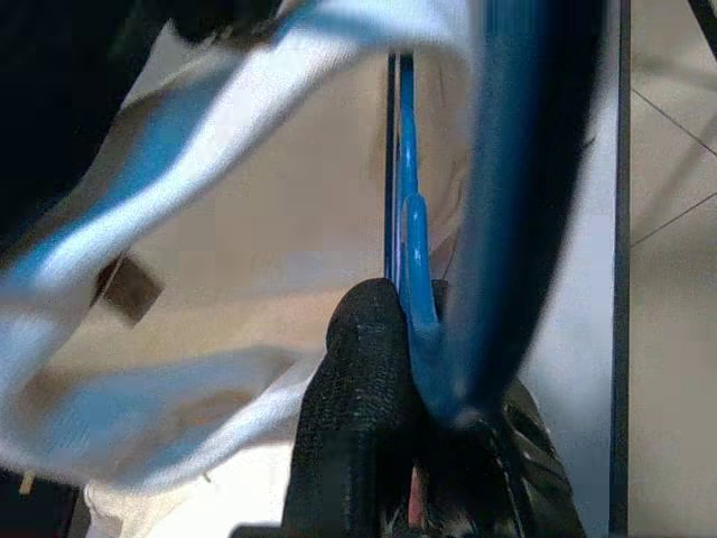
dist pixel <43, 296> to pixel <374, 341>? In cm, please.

6.2 centimetres

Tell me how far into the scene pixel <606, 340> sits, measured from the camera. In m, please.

0.225 metres

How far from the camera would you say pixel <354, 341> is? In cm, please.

7.0 centimetres

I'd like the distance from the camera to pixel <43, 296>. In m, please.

0.083 metres

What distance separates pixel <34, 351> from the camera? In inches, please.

3.4 inches

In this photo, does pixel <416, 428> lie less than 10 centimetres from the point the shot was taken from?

yes

